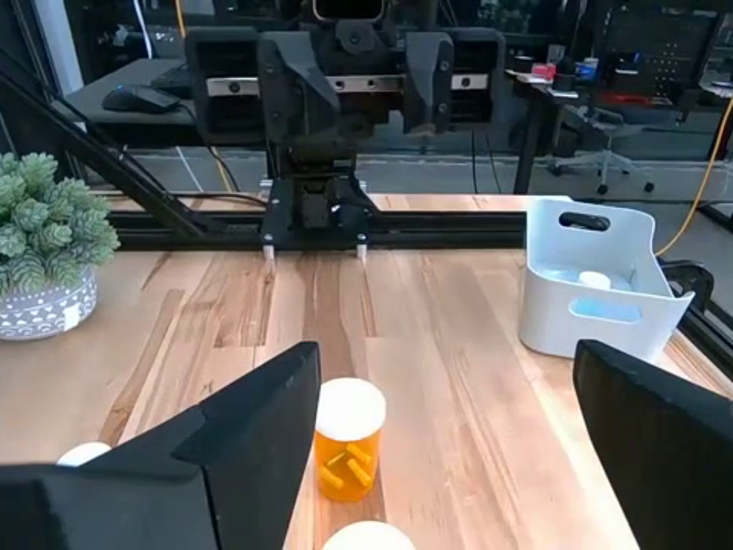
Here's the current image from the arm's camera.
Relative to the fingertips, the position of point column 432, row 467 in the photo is lower.
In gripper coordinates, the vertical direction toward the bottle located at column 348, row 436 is down.
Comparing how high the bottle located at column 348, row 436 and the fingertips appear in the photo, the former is lower.
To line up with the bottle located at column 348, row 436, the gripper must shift left.
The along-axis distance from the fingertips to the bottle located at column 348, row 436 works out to 13.4 centimetres.
